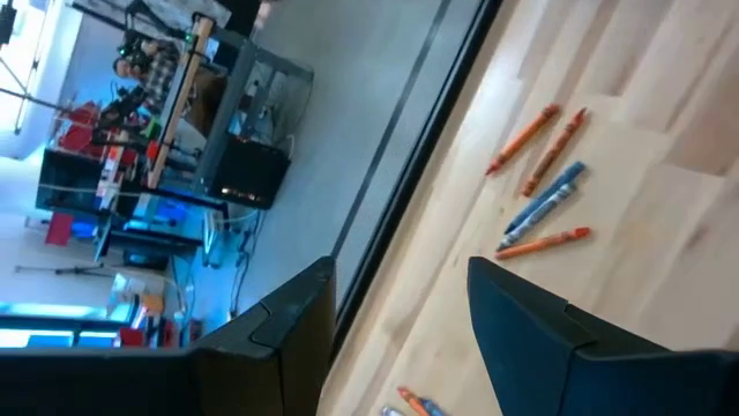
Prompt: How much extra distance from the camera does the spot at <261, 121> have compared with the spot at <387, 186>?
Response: By about 4.6 ft.

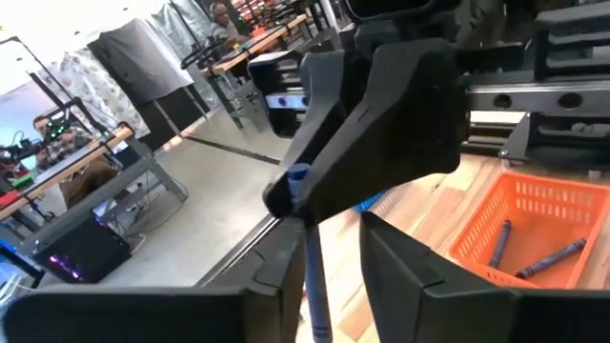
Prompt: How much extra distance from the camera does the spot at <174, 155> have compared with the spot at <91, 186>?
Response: By about 4.2 ft.

